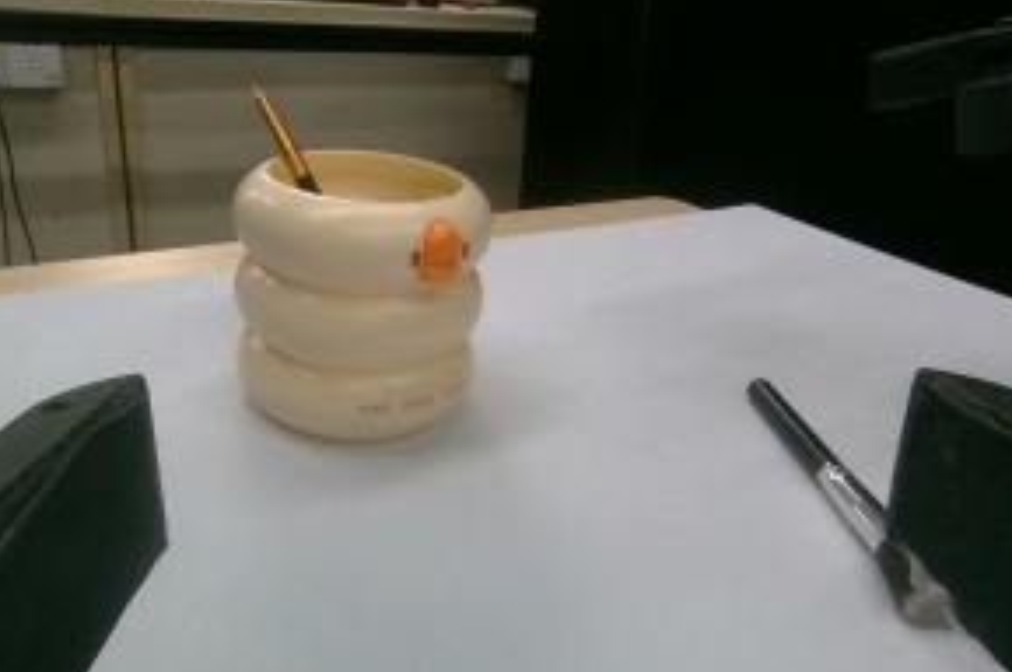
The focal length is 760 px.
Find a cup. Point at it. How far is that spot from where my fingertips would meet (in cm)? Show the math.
Where the fingertips would meet: at (518, 394), depth ≈ 11.2 cm
Cup: at (358, 274), depth ≈ 26.8 cm
Ahead = object depth − fingertip depth = 26.8 − 11.2 = 15.6 cm
Right of the fingertips ≈ -4.1 cm
Down from the fingertips ≈ -3.3 cm
Distance = √(ahead² + right² + down²) = √(15.6² + (-4.1)² + (-3.3)²) = 16.5 cm
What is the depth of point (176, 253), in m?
0.524
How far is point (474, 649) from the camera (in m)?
0.221
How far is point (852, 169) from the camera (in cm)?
118.4
